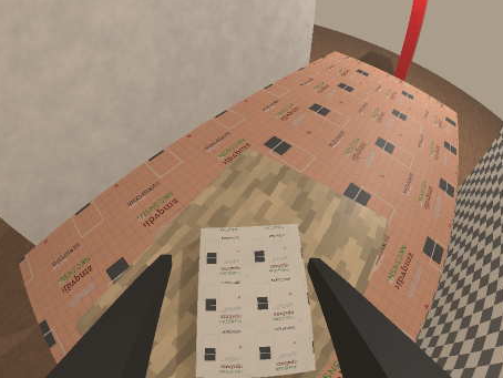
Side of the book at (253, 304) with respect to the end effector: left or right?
right
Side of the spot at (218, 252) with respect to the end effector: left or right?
left
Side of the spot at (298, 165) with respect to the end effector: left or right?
right
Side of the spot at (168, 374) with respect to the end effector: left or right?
left
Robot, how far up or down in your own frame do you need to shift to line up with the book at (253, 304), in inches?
down 7.4 inches
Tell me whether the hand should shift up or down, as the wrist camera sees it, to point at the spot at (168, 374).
down
